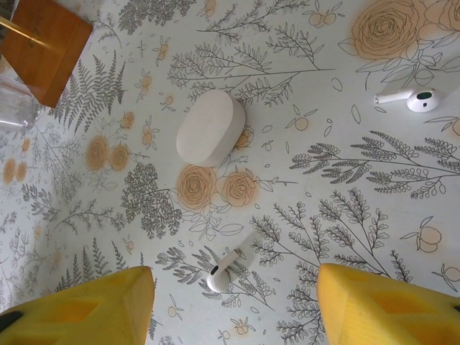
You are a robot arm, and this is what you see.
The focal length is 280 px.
Measuring sideways from the earbud @ column 422, row 100, which edge of the frame, right or left, could a ruler reach only in the longest distance?
left
Measuring how far the earbud @ column 422, row 100 is from the orange wooden block @ column 45, row 65, with the tape's end hooked on the earbud @ column 422, row 100, which way does the tape run across the photo: left or right?
left
Splitting the image down the middle and listing items per half, on which half's list, left or right, does the orange wooden block @ column 45, row 65 not appear?
right
